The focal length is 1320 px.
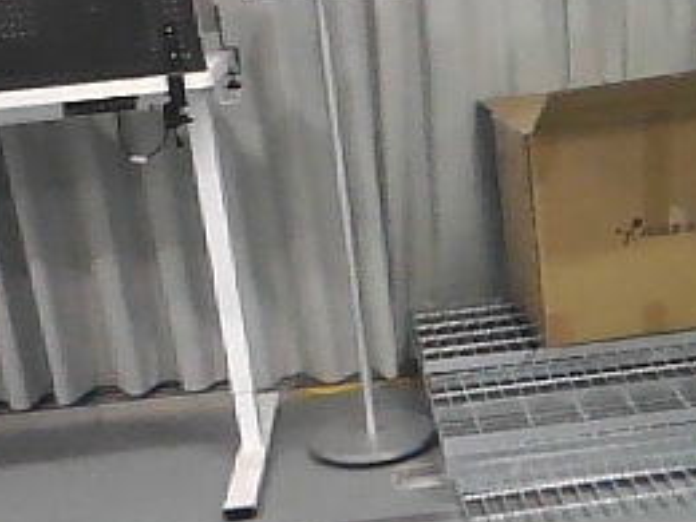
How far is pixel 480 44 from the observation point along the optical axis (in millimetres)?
3210

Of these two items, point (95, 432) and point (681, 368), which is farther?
point (95, 432)

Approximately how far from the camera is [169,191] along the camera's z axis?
3.176m

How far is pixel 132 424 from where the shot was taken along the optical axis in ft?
10.488

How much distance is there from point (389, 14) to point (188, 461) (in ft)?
3.710

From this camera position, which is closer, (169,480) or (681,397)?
(681,397)

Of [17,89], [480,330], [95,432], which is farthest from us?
[95,432]

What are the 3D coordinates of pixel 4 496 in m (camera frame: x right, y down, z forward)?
(-0.712, 0.495, 2.846)

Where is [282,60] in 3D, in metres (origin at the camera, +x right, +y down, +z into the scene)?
(-0.148, -0.464, 3.136)

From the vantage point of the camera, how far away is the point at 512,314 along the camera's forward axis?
9.887ft

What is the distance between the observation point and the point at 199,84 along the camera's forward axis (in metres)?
2.433

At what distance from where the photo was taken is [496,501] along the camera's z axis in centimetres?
245.8

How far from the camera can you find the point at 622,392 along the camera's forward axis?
102.02 inches

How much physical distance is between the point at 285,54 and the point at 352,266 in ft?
2.009

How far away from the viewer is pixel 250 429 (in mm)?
2820

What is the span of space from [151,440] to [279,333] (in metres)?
0.429

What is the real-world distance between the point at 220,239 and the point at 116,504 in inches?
22.59

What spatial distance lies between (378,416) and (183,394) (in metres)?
0.563

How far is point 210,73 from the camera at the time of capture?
246.2 cm

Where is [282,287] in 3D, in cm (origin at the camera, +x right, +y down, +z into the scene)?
(-15.8, 6.6, 325.7)

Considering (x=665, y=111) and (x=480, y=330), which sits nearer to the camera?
(x=665, y=111)

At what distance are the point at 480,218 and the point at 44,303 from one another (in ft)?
3.496

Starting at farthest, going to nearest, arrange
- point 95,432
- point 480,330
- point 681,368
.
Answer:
point 95,432 > point 480,330 > point 681,368
